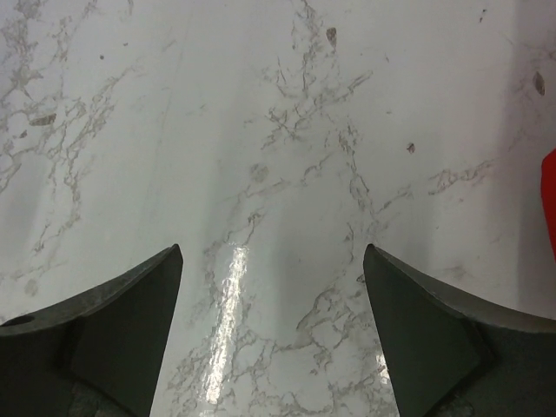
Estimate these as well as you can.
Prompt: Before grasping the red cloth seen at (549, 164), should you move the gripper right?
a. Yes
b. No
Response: a. Yes

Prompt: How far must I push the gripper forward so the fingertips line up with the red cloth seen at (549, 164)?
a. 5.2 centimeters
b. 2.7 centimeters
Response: a. 5.2 centimeters

